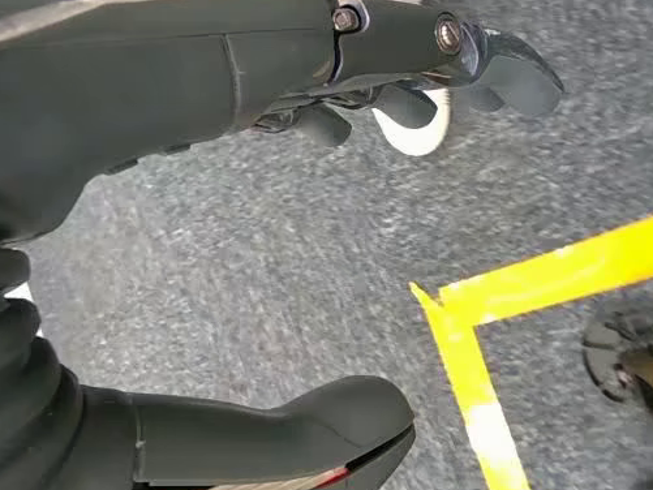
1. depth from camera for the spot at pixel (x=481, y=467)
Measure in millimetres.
716
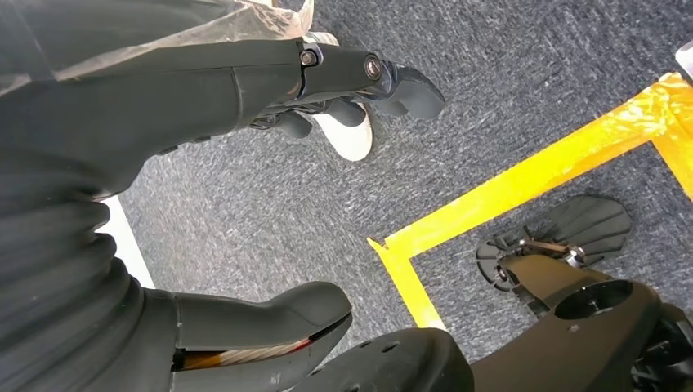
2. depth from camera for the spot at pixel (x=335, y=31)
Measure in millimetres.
730
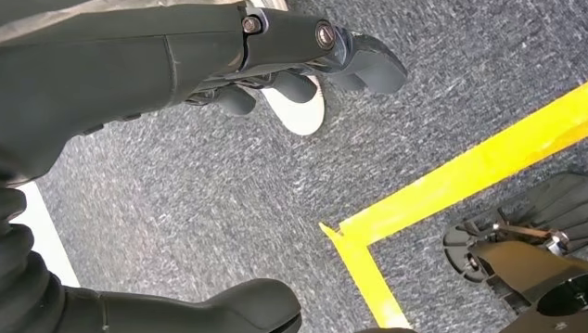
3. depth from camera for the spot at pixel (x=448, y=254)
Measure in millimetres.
618
